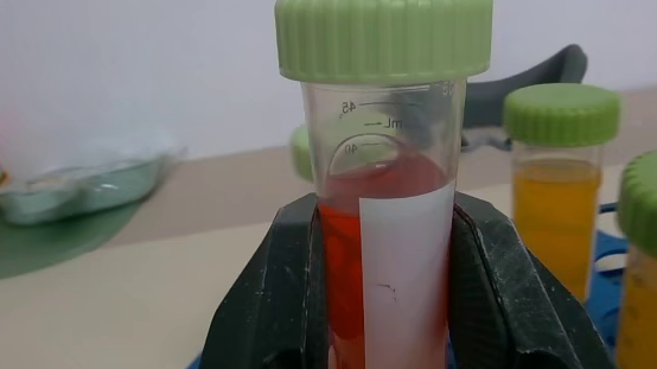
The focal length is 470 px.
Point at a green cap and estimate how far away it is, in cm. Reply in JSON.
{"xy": [394, 35], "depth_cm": 6.2}
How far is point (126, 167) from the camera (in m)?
0.480
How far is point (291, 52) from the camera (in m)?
0.071
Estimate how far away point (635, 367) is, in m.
0.108
